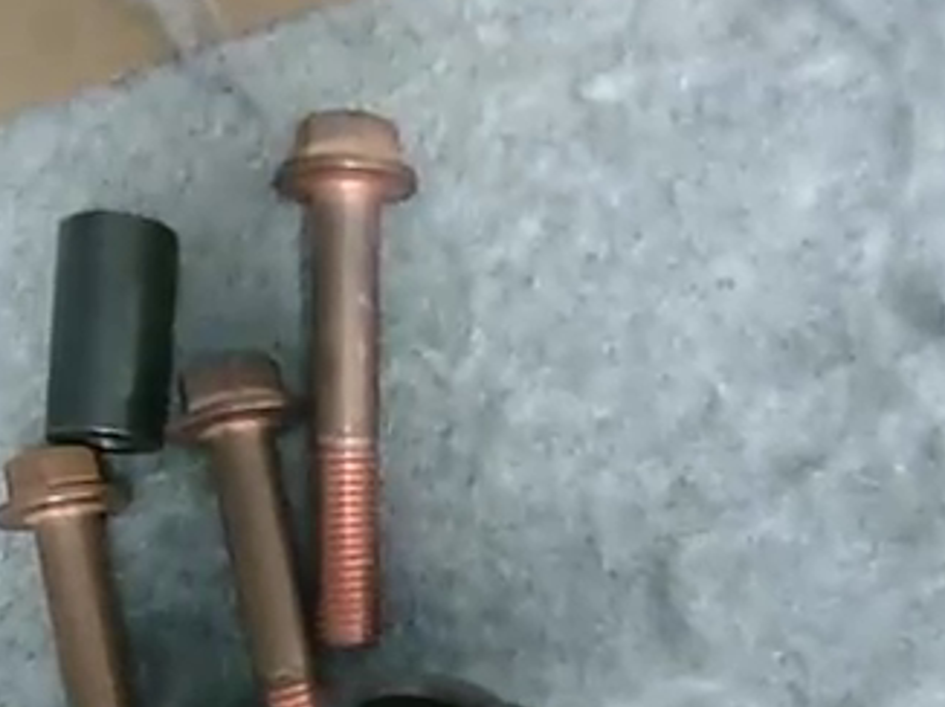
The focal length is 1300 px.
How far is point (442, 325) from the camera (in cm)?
18.9
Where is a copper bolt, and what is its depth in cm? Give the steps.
Location: (343, 172)
Opposite edges: (346, 111), (346, 644)
Size in the image = 644 - 111 = 533 px
Actual size ≈ 7.4 cm
Depth = focal length * actual size / size in the image = 1300 * 7.4 / 533 = 18.0 cm
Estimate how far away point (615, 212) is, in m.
0.181
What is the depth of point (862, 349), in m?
0.165
